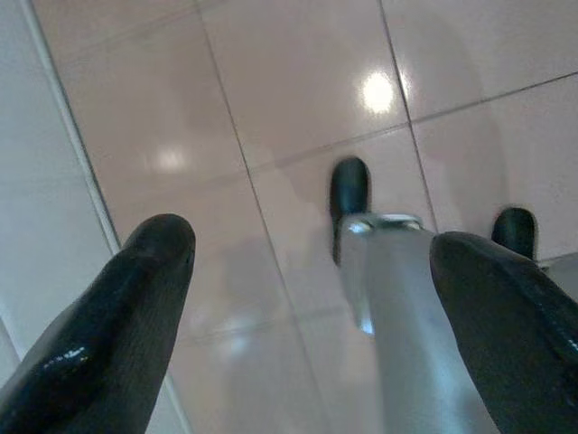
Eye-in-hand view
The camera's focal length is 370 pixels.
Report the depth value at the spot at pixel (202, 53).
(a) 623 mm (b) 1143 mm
(a)
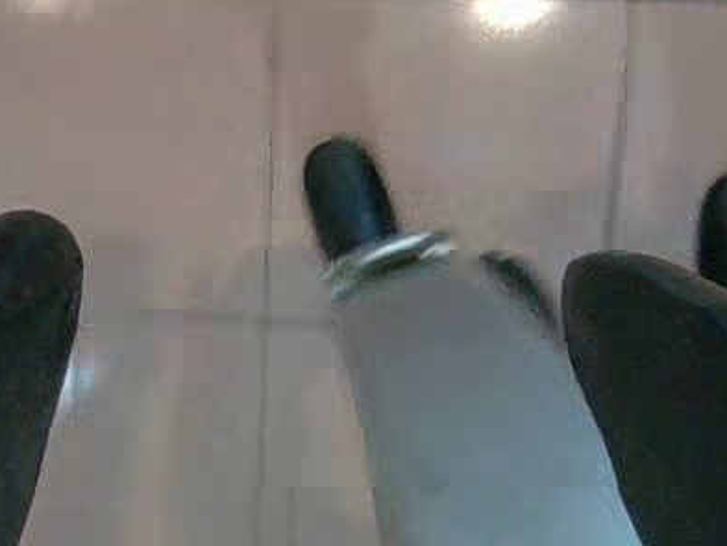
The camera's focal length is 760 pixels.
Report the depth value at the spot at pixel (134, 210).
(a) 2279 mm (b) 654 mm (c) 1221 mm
(b)
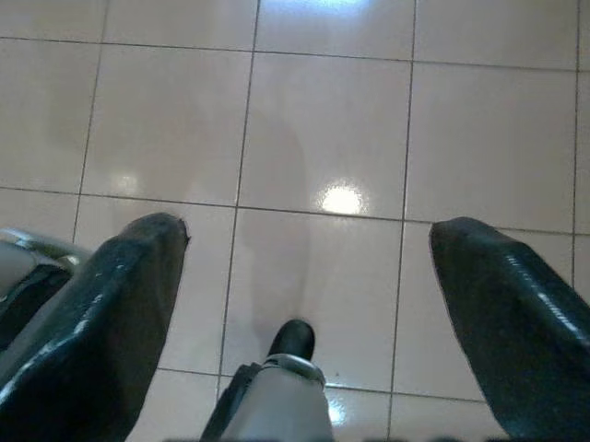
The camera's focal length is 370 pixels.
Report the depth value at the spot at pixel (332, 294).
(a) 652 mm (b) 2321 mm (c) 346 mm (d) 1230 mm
(a)
